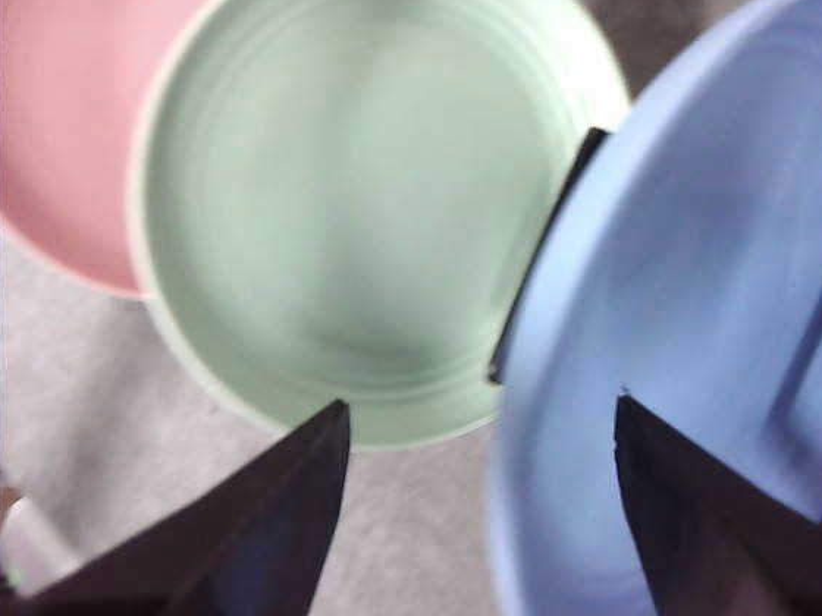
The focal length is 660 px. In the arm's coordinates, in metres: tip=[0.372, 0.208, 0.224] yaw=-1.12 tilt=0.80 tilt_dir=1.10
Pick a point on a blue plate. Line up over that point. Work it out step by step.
Blue plate: pixel (731, 324)
Spot straight below the gripper: (542, 421)
Offset right in the image ≈ 0.027 m
Offset up in the image ≈ 0.030 m
Image right, in the arm's axes = (cos(yaw), sin(yaw)) = (cos(-1.12), sin(-1.12)) = (0.436, -0.900)
Image up, in the arm's axes = (-sin(yaw), cos(yaw)) = (0.900, 0.436)
Move = offset right * image right + offset up * image up = 0.027 * (0.436, -0.900) + 0.030 * (0.900, 0.436) = (0.039, -0.011) m
New position = tip + move = (0.372, 0.208) + (0.039, -0.011) = (0.411, 0.197) m
Length of the move = sqrt(0.039^2 + (-0.011)^2) = 0.041 m
Lined up before the move (within 0.02 m)? 0.041 >= 0.02, so no
